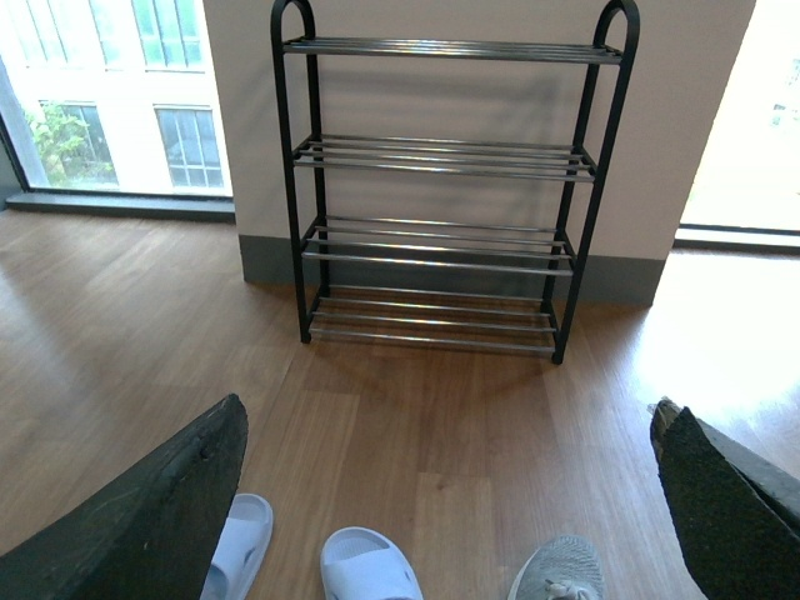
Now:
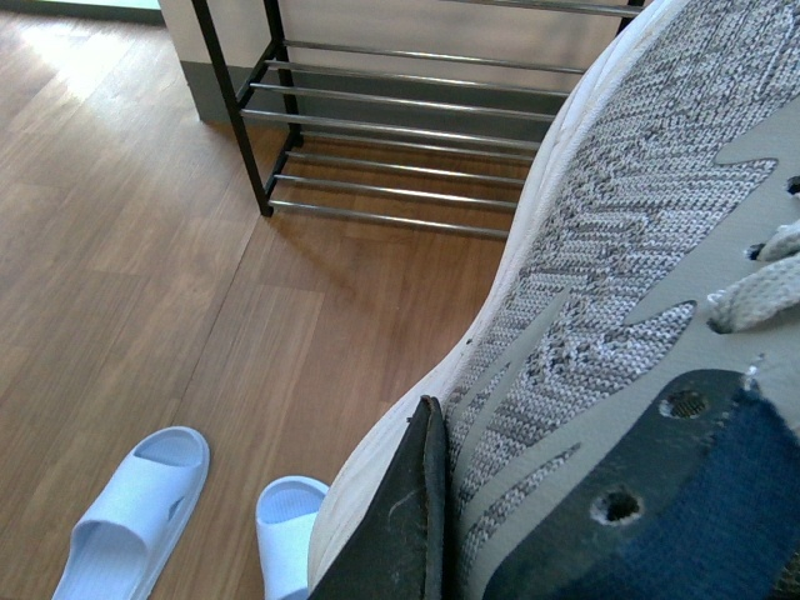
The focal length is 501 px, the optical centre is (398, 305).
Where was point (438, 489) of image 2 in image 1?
on the gripper
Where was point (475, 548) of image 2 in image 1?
on the gripper
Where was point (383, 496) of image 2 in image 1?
on the gripper
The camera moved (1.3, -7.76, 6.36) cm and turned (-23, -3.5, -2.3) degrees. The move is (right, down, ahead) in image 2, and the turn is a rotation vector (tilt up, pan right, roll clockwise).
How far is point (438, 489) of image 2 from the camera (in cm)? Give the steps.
Same point in image 1: it moves with the camera, so can't triangulate
Estimated depth ≈ 7.3 cm
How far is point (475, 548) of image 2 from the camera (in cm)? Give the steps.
Same point in image 1: it moves with the camera, so can't triangulate
Estimated depth ≈ 6.9 cm
